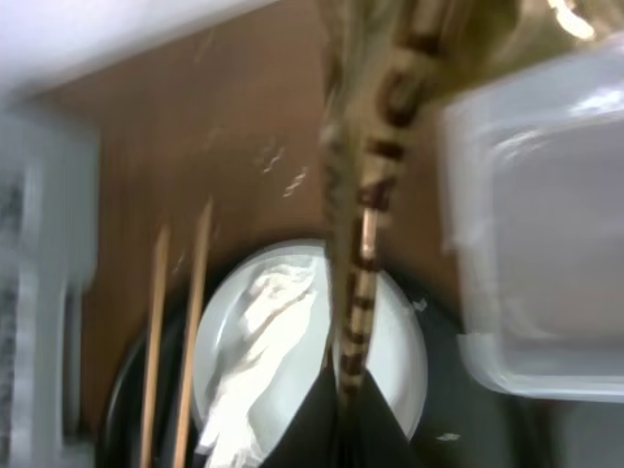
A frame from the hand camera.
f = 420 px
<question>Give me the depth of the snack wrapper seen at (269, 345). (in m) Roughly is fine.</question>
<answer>About 0.34 metres.</answer>
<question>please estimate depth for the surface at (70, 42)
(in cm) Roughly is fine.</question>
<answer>Approximately 50 centimetres.</answer>
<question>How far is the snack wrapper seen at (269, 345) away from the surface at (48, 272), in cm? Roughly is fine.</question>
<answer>approx 21 centimetres</answer>
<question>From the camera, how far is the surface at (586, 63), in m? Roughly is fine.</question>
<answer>Somewhere near 0.28 metres.</answer>
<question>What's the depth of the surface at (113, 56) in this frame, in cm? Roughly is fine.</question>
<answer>It's 47 centimetres away.</answer>
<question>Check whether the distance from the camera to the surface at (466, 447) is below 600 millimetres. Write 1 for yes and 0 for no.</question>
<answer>1</answer>
